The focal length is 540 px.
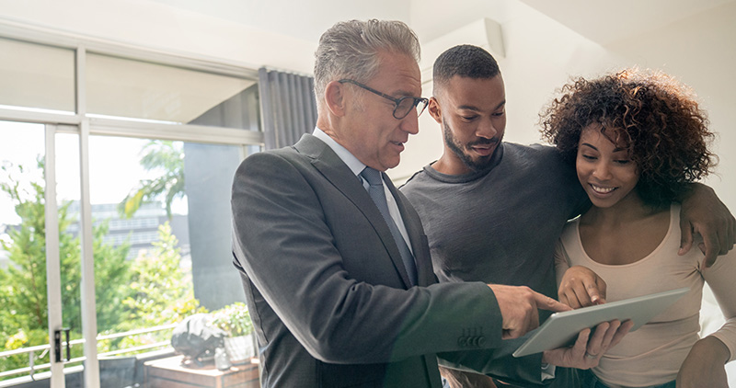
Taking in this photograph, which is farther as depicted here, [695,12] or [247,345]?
[247,345]

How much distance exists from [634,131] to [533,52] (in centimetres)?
274

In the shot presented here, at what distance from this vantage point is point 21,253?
3346 millimetres

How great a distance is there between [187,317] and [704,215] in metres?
3.60

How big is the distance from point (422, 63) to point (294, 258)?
372 centimetres

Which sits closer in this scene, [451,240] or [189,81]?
[451,240]

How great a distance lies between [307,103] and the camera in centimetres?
479

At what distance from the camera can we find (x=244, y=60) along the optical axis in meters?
4.39

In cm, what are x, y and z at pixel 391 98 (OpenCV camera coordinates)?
(5, -22, 124)

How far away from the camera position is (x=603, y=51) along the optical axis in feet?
11.4

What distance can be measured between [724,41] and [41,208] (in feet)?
13.7

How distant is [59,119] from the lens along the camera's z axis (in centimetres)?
356

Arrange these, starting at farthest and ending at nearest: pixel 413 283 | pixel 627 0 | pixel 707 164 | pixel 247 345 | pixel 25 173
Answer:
pixel 247 345 > pixel 25 173 > pixel 627 0 > pixel 707 164 > pixel 413 283

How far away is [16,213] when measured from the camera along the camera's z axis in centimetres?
337

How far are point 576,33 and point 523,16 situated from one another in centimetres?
46

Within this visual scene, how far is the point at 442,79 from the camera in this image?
1.71 m

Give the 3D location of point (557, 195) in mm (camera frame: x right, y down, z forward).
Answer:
(534, 4, 1524)

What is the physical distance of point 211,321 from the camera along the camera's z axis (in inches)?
162

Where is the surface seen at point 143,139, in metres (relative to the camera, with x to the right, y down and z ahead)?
(-1.65, -0.40, 3.99)

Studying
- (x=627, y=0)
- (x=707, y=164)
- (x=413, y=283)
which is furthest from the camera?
(x=627, y=0)

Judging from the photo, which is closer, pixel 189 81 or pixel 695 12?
pixel 695 12

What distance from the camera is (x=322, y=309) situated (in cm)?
87

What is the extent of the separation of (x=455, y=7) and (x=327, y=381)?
395cm
